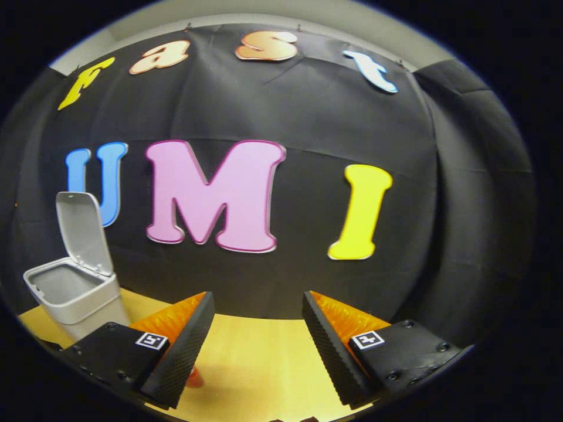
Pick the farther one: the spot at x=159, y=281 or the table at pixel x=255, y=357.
The spot at x=159, y=281.
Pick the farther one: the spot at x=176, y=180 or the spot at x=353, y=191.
The spot at x=353, y=191.
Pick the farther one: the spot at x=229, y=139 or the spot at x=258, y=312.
The spot at x=258, y=312.
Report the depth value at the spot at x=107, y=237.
396 mm.
